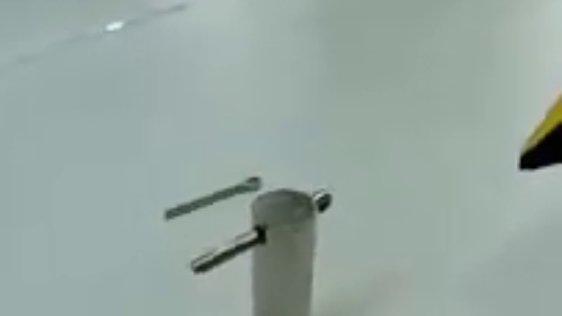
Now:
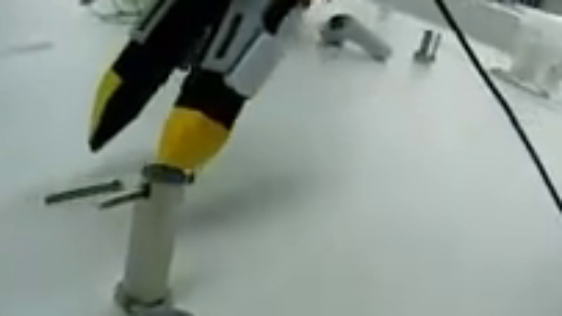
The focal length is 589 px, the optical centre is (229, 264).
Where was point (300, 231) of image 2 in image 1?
[480, 221]
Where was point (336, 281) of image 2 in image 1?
[525, 292]
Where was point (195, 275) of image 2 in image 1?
[349, 303]
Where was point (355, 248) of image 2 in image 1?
[547, 239]
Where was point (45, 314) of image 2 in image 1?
out of view
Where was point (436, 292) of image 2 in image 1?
out of view
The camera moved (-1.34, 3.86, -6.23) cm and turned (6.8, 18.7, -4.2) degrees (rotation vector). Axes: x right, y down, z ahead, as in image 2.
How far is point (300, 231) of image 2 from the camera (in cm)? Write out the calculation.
Match in image 1: (480, 221)
Lens distortion: too large to triangulate
Estimated depth ~ 35.7 cm
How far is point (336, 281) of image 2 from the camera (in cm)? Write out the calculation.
Match in image 1: (525, 292)
Lens distortion: too large to triangulate
Estimated depth ~ 31.9 cm
